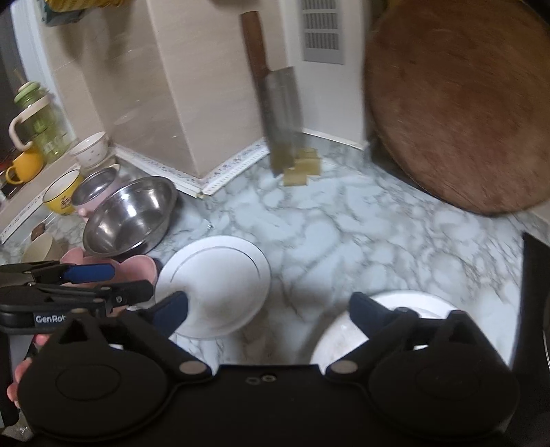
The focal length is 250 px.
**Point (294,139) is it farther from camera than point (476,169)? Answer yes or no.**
yes

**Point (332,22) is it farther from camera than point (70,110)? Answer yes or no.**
no

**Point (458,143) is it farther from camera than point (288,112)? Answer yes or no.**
no

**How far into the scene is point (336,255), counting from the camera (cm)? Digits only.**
34.2

